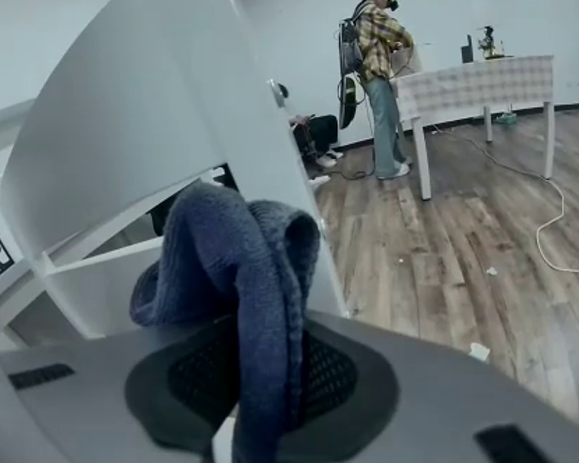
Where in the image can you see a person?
(381, 81)

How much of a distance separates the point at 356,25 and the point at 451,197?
4.386 ft

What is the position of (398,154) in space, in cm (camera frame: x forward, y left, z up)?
(163.1, -94.1, 63.9)

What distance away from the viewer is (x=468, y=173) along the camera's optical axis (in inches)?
48.89

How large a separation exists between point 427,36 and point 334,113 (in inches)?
57.06

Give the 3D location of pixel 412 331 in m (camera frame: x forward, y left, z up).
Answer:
(0.649, -0.416, -0.345)

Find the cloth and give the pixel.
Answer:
(242, 297)

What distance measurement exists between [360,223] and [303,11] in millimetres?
2619

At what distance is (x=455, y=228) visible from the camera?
92.7 centimetres

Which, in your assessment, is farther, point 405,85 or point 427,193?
point 427,193

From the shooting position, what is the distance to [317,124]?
2147 mm

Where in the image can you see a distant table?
(484, 81)

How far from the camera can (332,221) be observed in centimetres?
138.0

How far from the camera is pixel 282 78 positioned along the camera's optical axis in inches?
91.62

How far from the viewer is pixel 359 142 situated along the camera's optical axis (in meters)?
2.48

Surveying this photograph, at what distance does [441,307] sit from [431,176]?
3.684ft

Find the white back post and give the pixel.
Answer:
(207, 74)

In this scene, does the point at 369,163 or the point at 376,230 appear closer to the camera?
the point at 376,230

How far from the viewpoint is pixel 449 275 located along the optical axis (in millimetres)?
751

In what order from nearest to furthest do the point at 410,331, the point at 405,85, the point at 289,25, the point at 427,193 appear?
the point at 410,331 → the point at 405,85 → the point at 427,193 → the point at 289,25

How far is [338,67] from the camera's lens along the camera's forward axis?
2.06 meters
